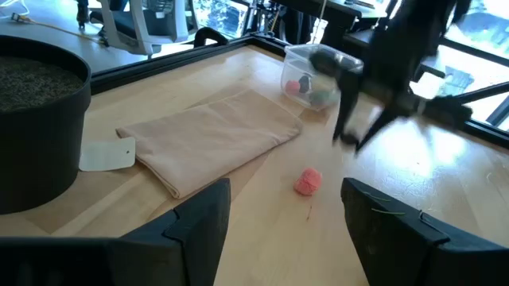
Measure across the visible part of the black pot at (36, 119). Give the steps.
Physical span ≈ 12.9 cm
Opposite edges: (45, 43), (45, 202)
Span in pixels = 202 - 43 = 159 px
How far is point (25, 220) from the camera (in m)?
0.188
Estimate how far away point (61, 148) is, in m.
0.186
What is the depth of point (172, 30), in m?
1.583
